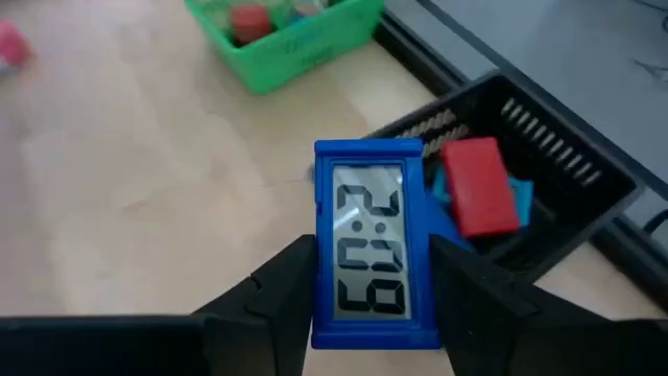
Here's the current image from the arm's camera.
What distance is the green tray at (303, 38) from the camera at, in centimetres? about 25.9 cm
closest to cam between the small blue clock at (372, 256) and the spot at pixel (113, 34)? the small blue clock at (372, 256)
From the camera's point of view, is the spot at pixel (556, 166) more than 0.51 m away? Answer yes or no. no
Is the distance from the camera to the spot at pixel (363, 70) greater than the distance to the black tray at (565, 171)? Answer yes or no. yes
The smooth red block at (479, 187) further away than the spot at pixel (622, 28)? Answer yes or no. no
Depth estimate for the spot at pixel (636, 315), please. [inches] about 8.0 in
